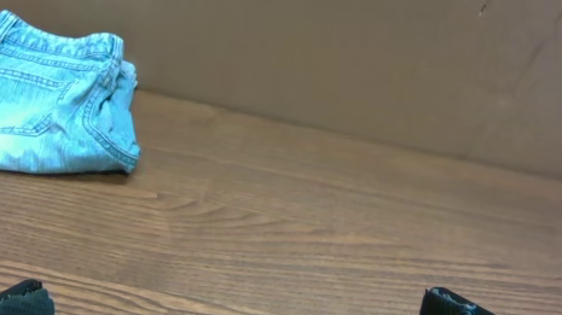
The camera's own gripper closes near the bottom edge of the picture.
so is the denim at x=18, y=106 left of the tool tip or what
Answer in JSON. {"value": true}
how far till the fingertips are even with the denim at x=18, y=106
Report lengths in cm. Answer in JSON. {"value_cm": 35.1}
